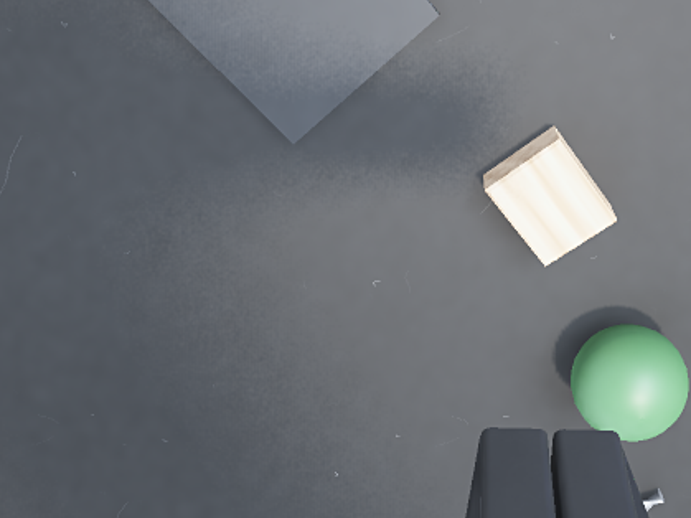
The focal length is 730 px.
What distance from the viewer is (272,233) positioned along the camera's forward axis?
0.882 feet

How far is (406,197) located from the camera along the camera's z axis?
0.837ft

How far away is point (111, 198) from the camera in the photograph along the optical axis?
27.1 cm

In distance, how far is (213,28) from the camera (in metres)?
0.233
